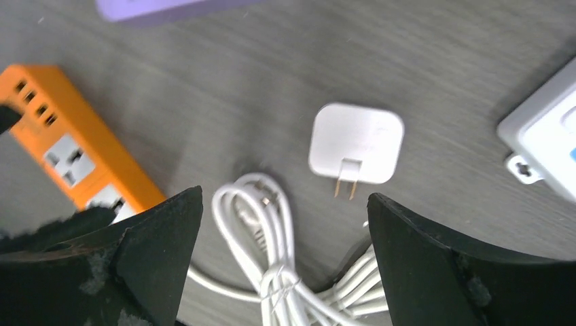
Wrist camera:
- If you trim the photo inward from its left edge, which gets cut off first, the white power strip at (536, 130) or the white plug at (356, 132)?
- the white plug
- If a robot that mixes up left and right were told to grab the one on the left in this view, which of the white power strip or the white plug would it grab?
- the white power strip
